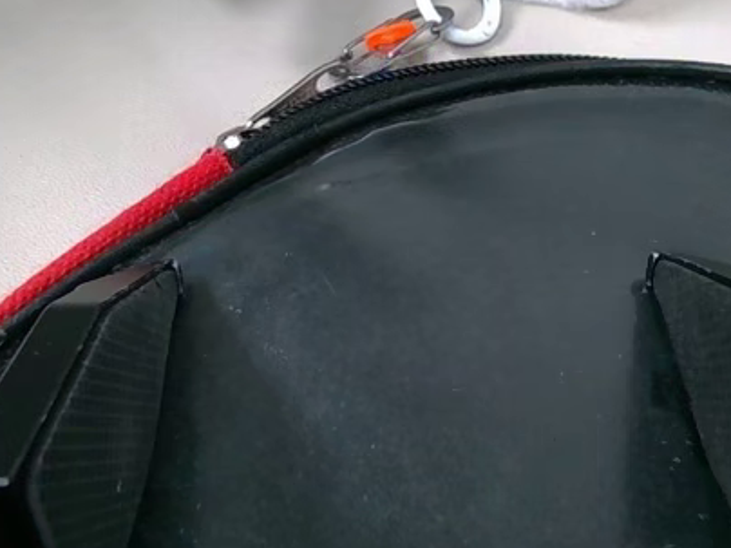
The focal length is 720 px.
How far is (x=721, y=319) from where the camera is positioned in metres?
0.085

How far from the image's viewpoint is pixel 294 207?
10.9 cm

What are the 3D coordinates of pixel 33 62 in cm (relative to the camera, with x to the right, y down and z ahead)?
(-6.8, -4.3, 14.1)

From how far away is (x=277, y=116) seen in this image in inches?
4.44

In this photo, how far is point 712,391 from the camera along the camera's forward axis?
87 mm

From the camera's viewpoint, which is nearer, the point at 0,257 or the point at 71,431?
the point at 71,431

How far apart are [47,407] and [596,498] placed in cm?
6.4

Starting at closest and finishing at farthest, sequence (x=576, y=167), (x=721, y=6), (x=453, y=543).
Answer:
(x=453, y=543) < (x=576, y=167) < (x=721, y=6)

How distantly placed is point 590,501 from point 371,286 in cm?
4.0

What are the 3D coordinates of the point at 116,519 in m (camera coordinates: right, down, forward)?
(-0.026, 0.025, 0.074)

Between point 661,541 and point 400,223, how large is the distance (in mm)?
54

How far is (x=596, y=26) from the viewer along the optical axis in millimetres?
143

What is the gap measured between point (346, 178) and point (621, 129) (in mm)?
47

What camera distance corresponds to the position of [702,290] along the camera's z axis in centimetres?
8.9

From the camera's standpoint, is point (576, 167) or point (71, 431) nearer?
point (71, 431)

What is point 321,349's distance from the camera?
0.326 feet

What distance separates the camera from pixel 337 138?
114 mm

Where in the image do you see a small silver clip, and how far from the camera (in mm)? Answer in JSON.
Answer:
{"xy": [397, 35], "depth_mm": 138}
